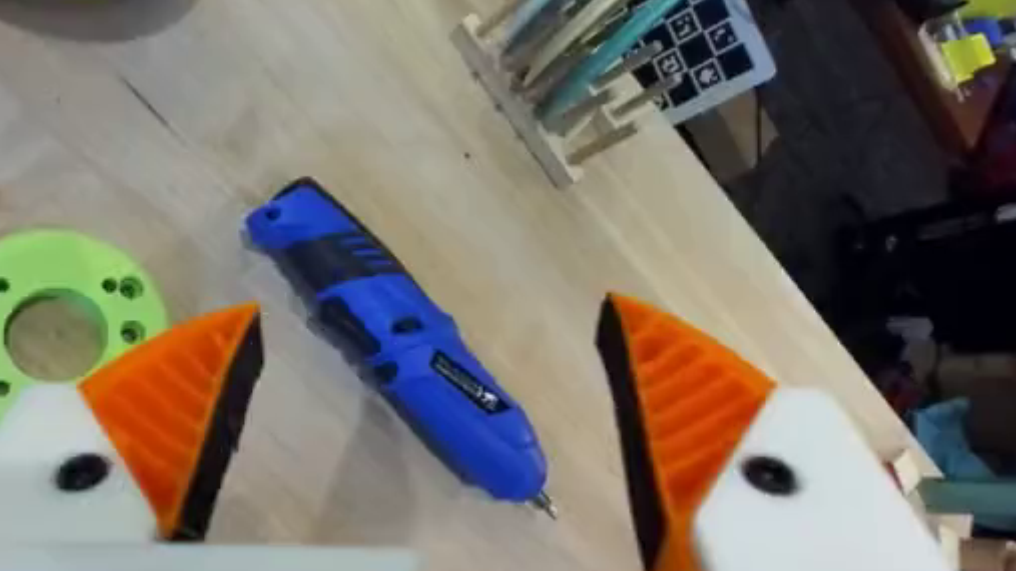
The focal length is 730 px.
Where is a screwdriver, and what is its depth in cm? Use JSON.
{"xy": [397, 337], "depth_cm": 35.5}
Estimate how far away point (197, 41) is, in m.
0.38
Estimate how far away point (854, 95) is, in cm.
291.6
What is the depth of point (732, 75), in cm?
137.4
